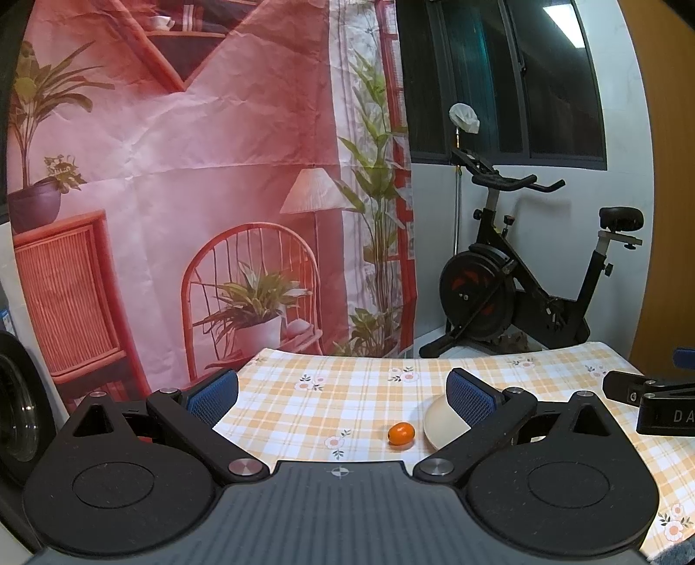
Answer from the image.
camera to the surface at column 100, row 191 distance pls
47.2 centimeters

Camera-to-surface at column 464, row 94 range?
168.3 centimeters

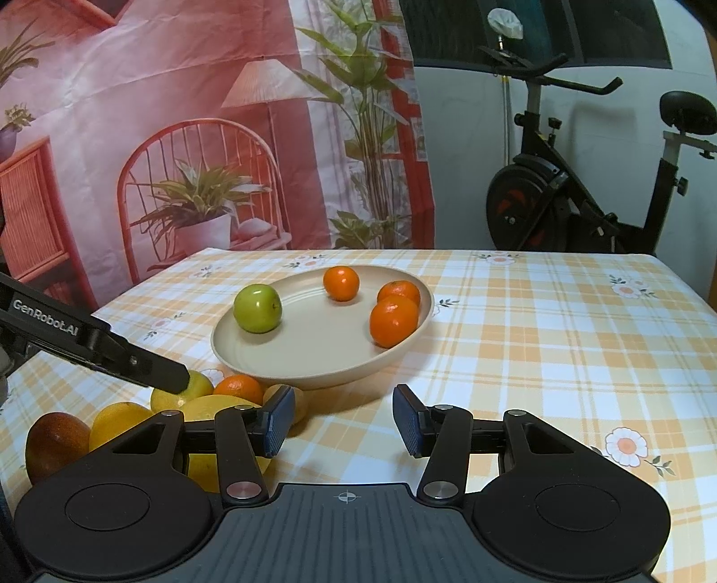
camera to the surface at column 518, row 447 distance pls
6.7 centimeters

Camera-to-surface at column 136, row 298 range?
49.6 centimeters

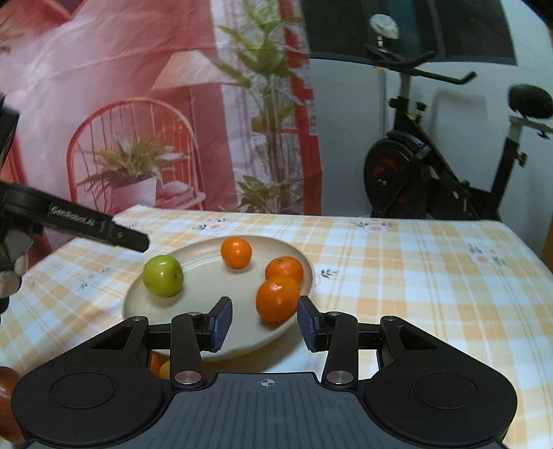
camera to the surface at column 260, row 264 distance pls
30.5 centimeters

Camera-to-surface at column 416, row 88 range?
106.2 centimeters

